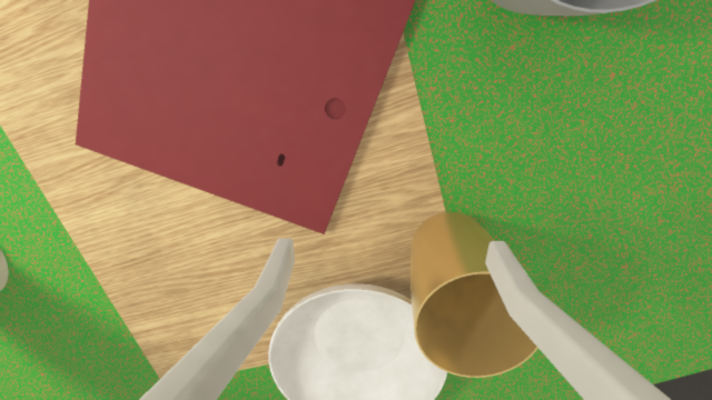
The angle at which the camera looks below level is 69 deg.
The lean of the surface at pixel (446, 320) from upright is 4 deg.
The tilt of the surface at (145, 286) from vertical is 90 deg.
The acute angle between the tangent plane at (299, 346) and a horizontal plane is 31 deg.
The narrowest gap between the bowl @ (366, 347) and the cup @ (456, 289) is 1.0 cm.
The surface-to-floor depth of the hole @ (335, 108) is 0.4 cm.
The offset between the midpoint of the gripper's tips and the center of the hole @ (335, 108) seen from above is 4.9 cm.
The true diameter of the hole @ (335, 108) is 1.5 cm.
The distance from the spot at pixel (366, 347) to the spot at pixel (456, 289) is 10.6 cm.
